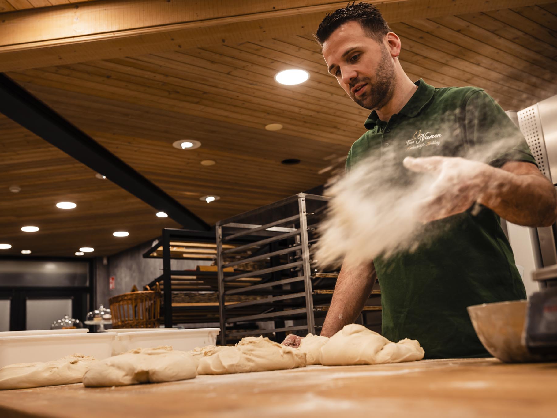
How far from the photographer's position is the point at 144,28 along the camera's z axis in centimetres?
308

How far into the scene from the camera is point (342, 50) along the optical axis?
1717mm

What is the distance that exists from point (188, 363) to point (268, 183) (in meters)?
5.61

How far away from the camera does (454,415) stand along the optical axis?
0.47 metres

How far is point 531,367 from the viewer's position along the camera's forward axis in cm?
81

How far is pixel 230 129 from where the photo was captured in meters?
5.03

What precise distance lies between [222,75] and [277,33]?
0.93 m

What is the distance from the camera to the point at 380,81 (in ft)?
5.70

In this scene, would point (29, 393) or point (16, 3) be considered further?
point (16, 3)

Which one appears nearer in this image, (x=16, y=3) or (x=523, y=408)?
(x=523, y=408)

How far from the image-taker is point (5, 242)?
941cm

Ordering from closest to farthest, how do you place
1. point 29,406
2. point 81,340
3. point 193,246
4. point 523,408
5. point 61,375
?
point 523,408, point 29,406, point 61,375, point 81,340, point 193,246

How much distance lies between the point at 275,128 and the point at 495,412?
4710mm

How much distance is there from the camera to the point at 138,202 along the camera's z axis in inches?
294

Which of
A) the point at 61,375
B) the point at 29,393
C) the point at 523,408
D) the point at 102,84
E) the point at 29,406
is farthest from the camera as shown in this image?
the point at 102,84

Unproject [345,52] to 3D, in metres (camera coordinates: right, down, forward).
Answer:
(0.22, -0.52, 1.71)

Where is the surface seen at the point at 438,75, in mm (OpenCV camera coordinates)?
(1341, -1117, 4334)

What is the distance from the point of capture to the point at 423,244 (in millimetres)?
1593

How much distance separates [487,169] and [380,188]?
0.76 m

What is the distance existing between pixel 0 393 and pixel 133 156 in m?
4.58

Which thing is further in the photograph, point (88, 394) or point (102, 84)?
point (102, 84)

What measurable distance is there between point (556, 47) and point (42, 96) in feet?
13.5

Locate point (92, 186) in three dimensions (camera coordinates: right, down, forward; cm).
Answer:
(-239, -29, 658)
